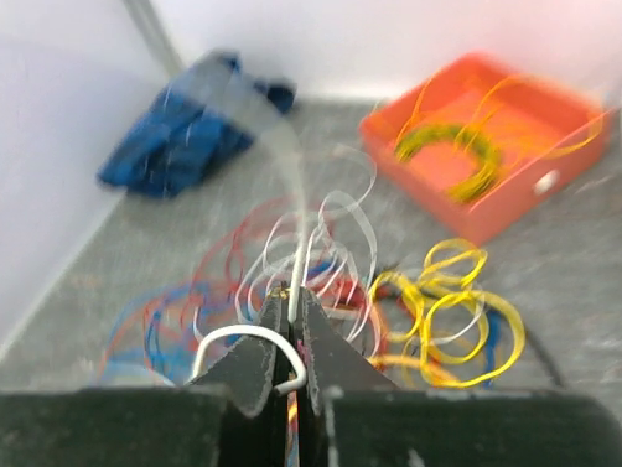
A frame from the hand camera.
1. How far is pixel (203, 321) from me, looking through this camera? Round it. Reply in plain English.
Around 54 centimetres.
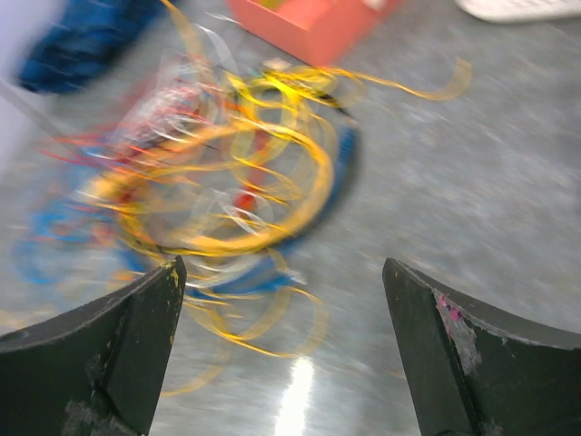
2. How far is pixel (164, 146) from me, looking through this camera? Round it. Reply in plain English.
Around 44 centimetres.
